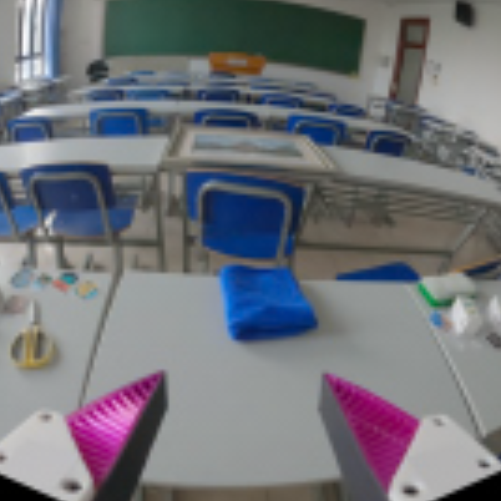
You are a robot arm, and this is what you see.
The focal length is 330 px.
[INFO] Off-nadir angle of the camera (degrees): 55°
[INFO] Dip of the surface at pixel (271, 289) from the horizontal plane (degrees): 6°
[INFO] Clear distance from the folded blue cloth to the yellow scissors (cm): 28 cm
